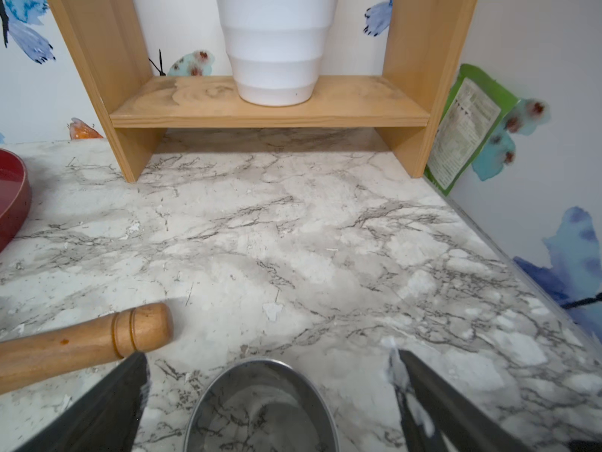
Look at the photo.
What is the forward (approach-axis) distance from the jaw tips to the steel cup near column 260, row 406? The steel cup near column 260, row 406 lies ahead of the gripper tips, along the gripper axis, by 2.7 cm.
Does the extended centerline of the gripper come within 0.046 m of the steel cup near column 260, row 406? no
